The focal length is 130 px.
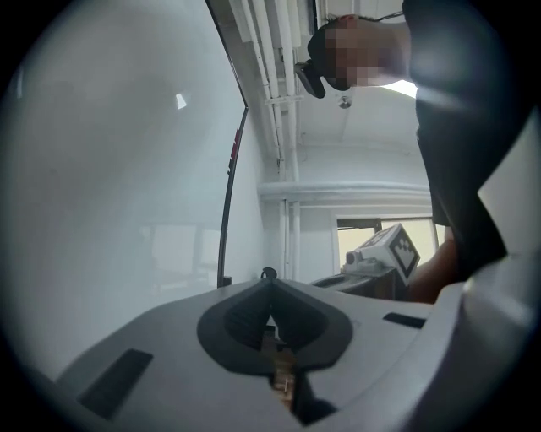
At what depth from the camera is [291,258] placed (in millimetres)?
1735

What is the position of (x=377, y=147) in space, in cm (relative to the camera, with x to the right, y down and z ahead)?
(226.4, -148.9, 203.7)

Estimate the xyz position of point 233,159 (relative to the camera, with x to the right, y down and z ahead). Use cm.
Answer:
(-9.6, -15.3, 31.1)

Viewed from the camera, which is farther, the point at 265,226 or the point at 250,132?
the point at 265,226

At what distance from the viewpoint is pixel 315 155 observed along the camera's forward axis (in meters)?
2.128

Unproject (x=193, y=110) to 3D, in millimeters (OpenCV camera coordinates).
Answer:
(-124, -172, 149)

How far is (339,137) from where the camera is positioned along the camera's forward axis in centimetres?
210.0

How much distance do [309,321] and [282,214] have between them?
1837 millimetres

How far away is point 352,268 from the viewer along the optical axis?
17.7cm

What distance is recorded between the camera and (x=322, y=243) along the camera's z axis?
1.856m

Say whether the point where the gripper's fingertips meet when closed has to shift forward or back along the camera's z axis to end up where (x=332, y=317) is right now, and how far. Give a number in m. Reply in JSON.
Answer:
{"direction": "back", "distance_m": 0.056}

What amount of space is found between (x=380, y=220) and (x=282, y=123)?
2413mm

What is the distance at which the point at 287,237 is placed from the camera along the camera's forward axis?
1.823 metres

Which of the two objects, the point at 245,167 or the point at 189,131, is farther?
the point at 245,167

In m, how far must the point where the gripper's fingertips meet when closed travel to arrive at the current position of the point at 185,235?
0.141

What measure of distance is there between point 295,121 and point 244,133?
72.1cm

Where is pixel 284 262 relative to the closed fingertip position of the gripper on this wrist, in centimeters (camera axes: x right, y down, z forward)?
(18.3, 57.8, 158.5)

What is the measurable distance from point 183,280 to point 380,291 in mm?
262

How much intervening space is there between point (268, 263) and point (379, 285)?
1873mm

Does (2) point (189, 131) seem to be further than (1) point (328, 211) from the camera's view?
No

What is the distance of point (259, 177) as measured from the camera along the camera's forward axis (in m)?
1.797

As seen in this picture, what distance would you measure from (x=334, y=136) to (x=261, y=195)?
188.5 cm

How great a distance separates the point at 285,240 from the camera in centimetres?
180.1

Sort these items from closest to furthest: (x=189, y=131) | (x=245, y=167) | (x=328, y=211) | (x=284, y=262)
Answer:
(x=189, y=131), (x=245, y=167), (x=284, y=262), (x=328, y=211)

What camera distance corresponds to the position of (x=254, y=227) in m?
1.554

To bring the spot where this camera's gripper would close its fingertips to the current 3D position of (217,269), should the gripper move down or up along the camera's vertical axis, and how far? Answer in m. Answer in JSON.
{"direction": "down", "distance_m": 0.053}

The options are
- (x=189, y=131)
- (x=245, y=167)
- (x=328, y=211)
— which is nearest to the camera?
(x=189, y=131)
